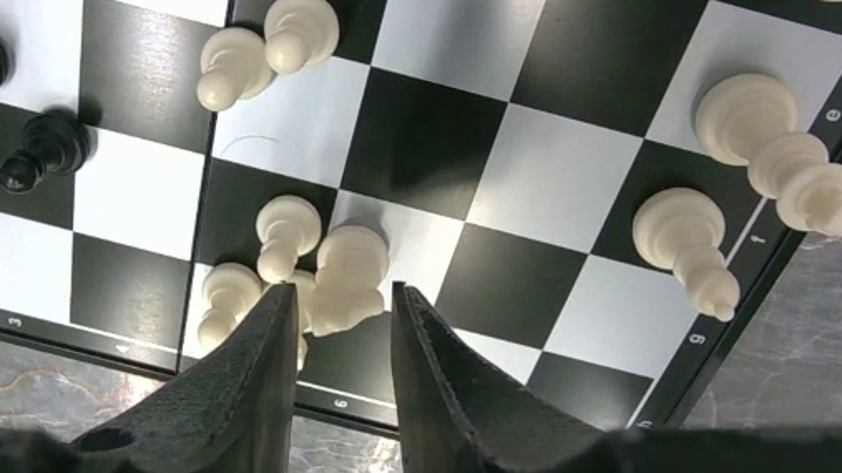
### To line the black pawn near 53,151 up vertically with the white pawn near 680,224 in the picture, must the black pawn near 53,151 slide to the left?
No

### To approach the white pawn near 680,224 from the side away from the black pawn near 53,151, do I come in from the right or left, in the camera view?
Right

